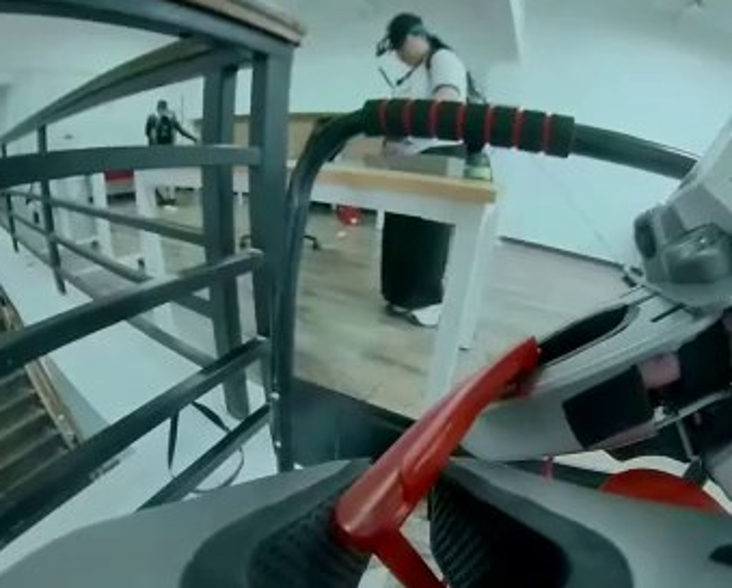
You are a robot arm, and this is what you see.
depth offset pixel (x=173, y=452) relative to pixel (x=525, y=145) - 0.47 m
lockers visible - no
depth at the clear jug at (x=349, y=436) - not in the image
